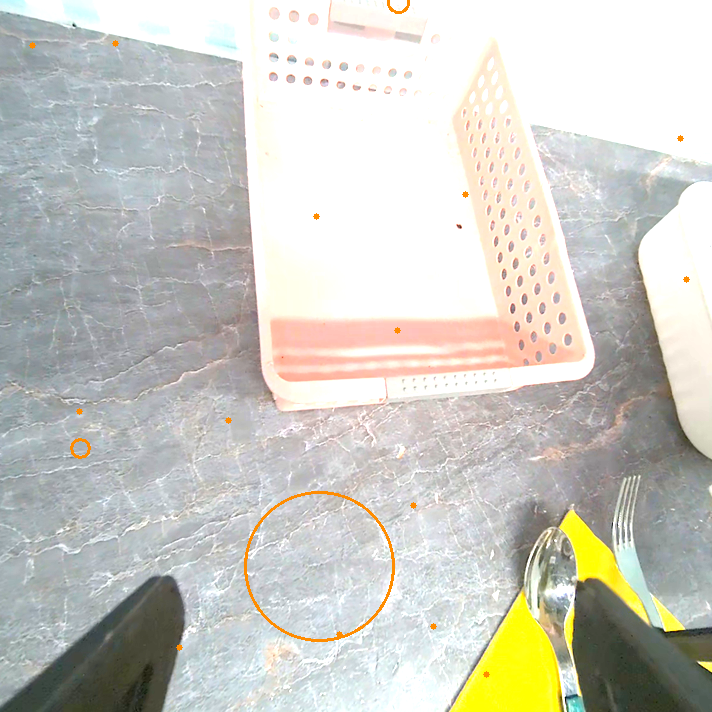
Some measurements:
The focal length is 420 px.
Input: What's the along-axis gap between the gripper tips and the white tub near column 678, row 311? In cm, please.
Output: about 29.3 centimetres
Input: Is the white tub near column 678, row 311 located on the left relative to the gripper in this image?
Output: nope
